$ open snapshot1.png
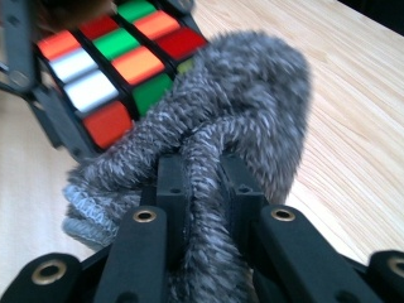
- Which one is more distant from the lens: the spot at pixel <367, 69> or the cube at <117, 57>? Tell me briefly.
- the spot at pixel <367, 69>
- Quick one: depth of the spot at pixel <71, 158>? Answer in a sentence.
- That's 0.224m.
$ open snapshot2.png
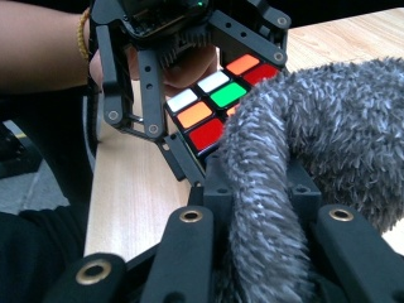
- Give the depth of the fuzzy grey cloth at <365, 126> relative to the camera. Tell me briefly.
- Roughly 0.083m from the viewpoint.
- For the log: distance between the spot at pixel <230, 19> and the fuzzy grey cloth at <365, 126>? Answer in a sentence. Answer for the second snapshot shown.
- The distance is about 0.101m.
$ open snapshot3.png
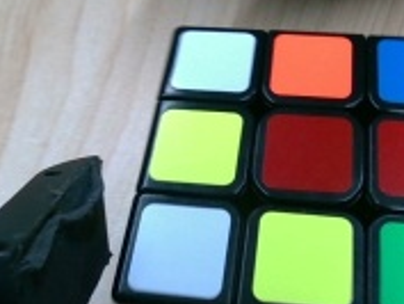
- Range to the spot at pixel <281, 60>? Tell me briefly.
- Roughly 0.091m from the viewpoint.
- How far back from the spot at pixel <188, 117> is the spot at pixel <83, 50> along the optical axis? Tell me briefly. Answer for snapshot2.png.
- 0.126m more distance.
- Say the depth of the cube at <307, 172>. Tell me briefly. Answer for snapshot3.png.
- Looks like 0.079m.
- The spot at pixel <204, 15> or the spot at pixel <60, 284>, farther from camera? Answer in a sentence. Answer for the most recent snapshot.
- My answer is the spot at pixel <204, 15>.
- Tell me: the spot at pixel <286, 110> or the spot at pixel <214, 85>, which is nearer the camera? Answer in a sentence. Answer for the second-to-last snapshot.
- I'd say the spot at pixel <286, 110>.
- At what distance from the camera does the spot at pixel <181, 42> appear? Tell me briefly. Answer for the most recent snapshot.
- About 0.096m from the camera.
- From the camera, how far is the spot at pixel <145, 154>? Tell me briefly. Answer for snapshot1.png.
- Depth: 0.090m.
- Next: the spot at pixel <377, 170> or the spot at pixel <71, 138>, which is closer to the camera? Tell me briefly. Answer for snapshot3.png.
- The spot at pixel <377, 170>, by the look of it.
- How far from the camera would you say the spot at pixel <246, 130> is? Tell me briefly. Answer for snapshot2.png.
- Around 0.083m.
